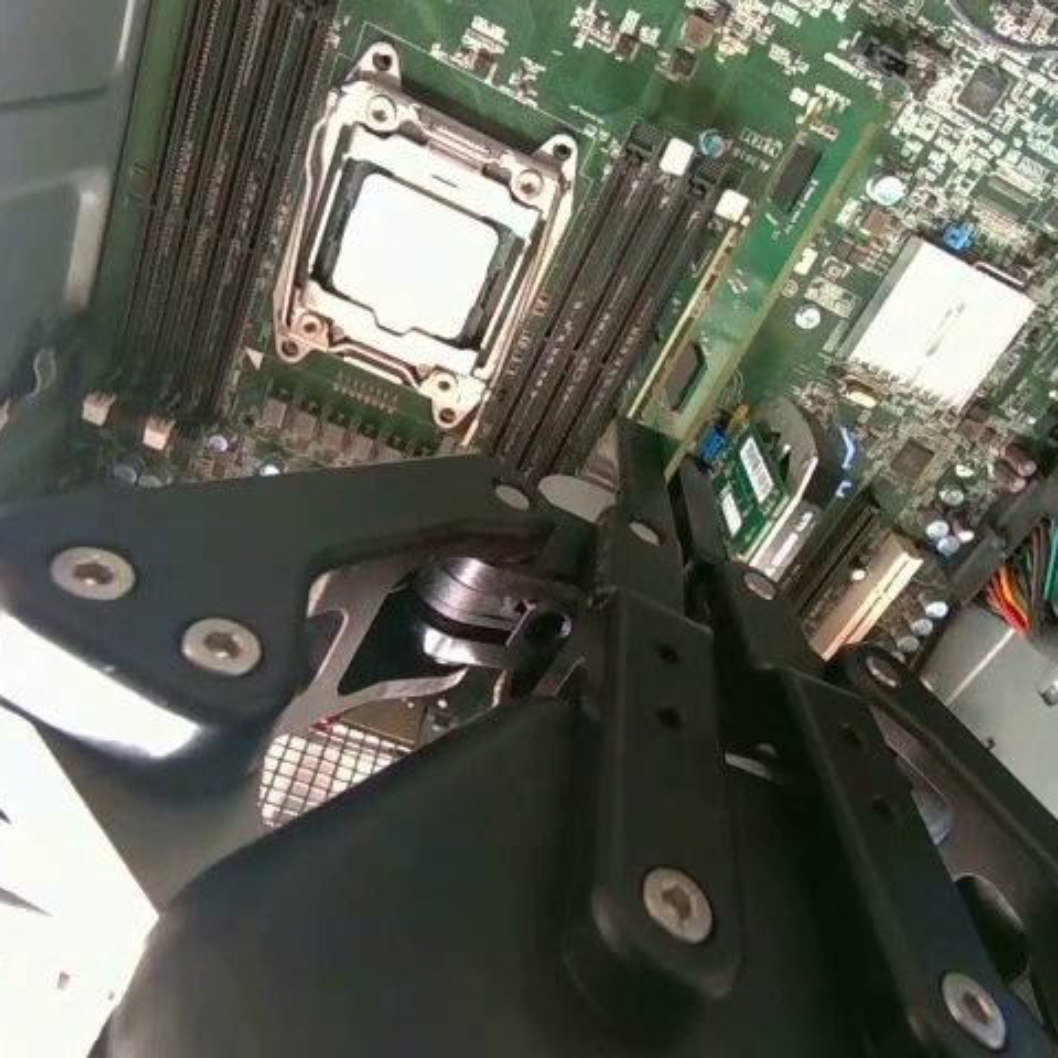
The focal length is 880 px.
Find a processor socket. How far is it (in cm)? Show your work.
Position in the image: (430, 225)
Edges: (356, 365), (464, 126)
Size in the image = sqrt((464 - 356)^2 + (365 - 126)^2) = 262 px
True size ≈ 8.2 cm
Distance = focal length * true size / size in the image = 880 * 8.2 / 262 = 27.5 cm
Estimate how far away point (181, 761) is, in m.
0.070
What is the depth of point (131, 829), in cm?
6.9
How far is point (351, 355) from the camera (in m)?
0.285
